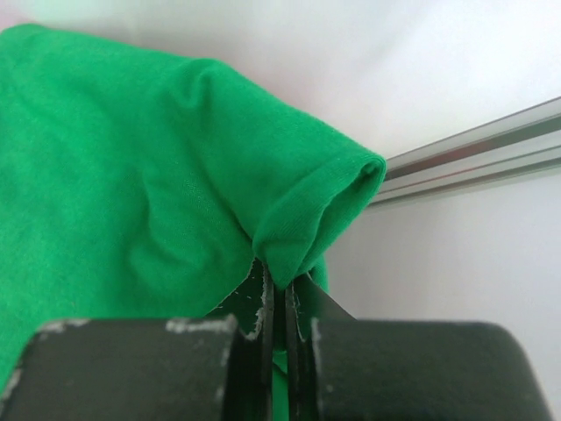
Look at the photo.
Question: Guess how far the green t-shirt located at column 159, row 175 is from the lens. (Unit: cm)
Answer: 16.7

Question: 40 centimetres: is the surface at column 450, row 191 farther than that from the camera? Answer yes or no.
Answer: no

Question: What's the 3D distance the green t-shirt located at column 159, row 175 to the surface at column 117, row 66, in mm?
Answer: 61

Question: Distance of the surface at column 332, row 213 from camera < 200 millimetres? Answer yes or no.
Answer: yes

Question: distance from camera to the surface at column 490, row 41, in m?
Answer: 0.159

